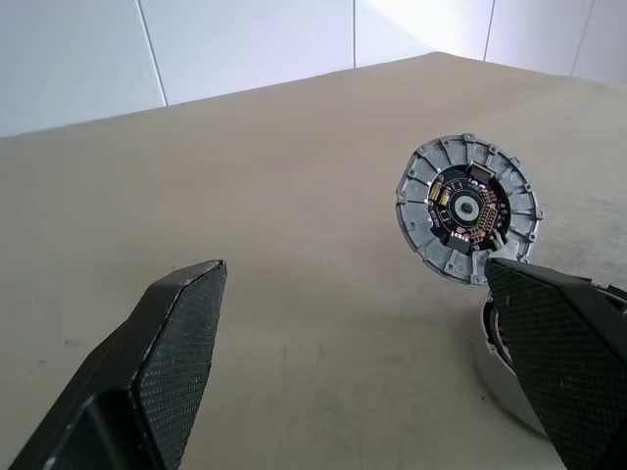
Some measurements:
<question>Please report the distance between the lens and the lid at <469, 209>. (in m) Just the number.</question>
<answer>0.206</answer>
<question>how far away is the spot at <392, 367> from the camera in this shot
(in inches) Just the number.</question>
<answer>8.0</answer>
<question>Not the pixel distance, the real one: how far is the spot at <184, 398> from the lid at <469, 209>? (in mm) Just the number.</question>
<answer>176</answer>
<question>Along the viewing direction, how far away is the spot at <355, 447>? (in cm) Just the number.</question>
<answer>17.1</answer>
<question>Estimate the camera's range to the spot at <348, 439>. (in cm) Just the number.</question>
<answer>17.4</answer>
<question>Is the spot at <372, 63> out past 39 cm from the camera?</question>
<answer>Yes</answer>
